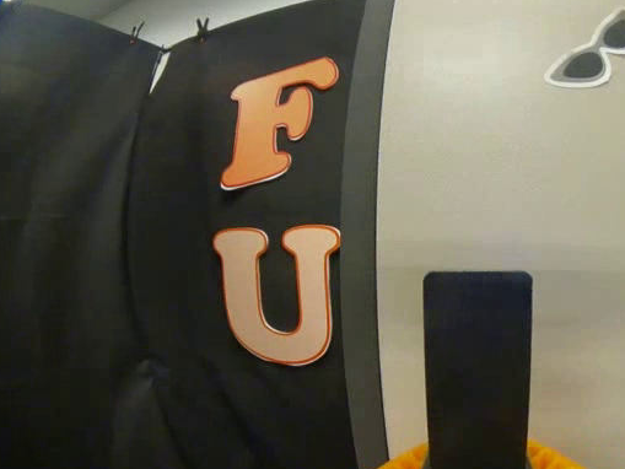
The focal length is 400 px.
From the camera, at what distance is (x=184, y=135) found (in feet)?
3.07

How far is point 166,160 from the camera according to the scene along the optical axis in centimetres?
95.1

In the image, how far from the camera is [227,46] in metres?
0.93

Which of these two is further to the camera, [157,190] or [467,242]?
[157,190]

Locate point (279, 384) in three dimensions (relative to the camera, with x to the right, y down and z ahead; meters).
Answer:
(-0.088, 0.342, 0.781)

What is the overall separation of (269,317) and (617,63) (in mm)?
741

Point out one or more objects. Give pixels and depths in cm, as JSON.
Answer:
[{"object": "door", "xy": [360, 224], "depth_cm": 19.9}]

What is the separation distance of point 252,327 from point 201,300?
0.15 meters

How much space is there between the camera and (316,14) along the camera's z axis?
820mm

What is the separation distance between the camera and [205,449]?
0.86m

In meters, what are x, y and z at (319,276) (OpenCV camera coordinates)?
(0.012, 0.086, 0.730)

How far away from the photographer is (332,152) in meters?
0.73

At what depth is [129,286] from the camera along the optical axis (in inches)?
37.55

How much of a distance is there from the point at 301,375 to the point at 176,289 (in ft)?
1.23

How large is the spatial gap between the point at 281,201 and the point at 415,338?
0.62m

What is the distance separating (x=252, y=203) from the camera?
819 millimetres

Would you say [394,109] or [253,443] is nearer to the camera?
[394,109]

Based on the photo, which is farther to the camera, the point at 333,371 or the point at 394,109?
the point at 333,371
